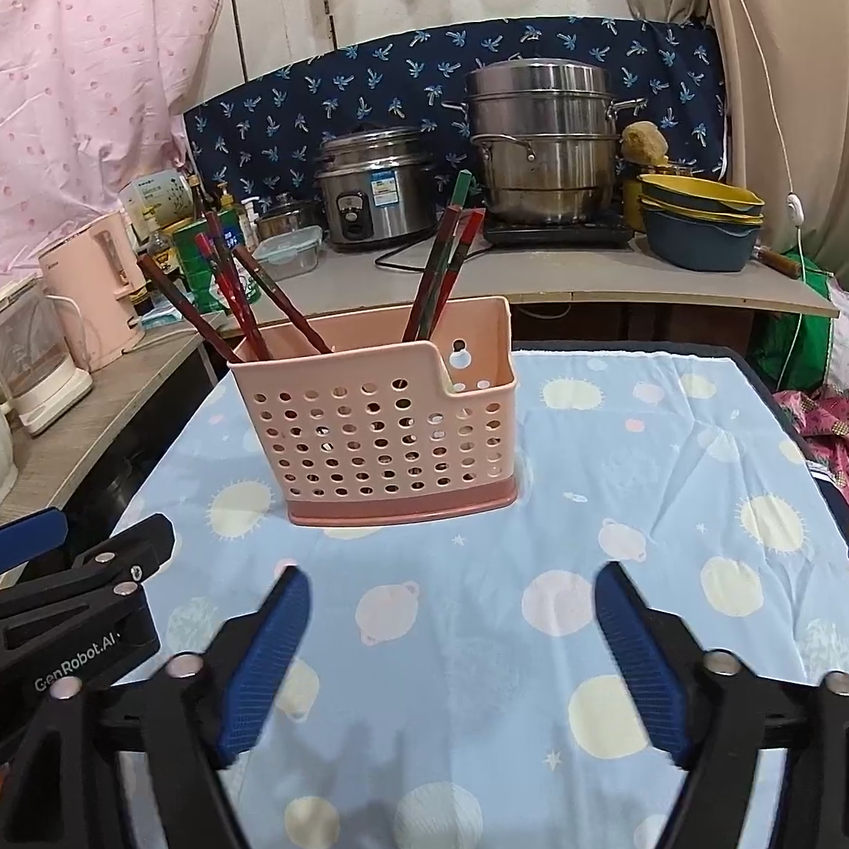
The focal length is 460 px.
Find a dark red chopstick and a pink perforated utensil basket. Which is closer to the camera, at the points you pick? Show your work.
Dark red chopstick: at (157, 278), depth ≈ 20.3 cm
Pink perforated utensil basket: at (382, 430), depth ≈ 29.4 cm
Compare the depths: 20.3 < 29.4
Answer: dark red chopstick
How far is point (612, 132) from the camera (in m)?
0.642
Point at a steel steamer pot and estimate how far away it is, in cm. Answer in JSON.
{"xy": [545, 139], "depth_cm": 62.3}
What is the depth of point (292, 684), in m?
0.249
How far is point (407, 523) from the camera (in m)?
0.342
